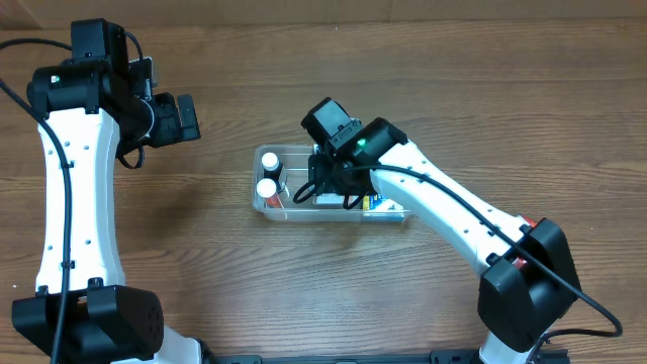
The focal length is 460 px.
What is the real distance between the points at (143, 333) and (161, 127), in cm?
30.1
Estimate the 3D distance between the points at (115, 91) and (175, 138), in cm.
16.2
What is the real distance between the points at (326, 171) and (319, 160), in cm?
2.0
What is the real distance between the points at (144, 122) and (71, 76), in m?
0.139
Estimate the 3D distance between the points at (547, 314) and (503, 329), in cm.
4.5
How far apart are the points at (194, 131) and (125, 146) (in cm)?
9.5
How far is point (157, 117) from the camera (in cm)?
63.4
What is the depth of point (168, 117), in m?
0.641
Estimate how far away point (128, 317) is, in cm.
41.5
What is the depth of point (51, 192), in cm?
43.0
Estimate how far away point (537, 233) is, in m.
0.447
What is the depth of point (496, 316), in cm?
47.1
